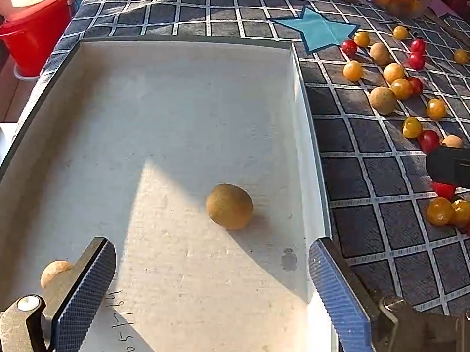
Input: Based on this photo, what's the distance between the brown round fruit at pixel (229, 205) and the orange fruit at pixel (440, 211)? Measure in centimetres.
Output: 16.1 cm
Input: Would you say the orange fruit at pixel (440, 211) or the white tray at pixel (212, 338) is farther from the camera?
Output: the orange fruit
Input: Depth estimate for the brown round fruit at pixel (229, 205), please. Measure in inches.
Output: 6.7 in
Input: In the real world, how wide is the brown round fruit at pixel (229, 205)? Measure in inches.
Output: 1.1 in
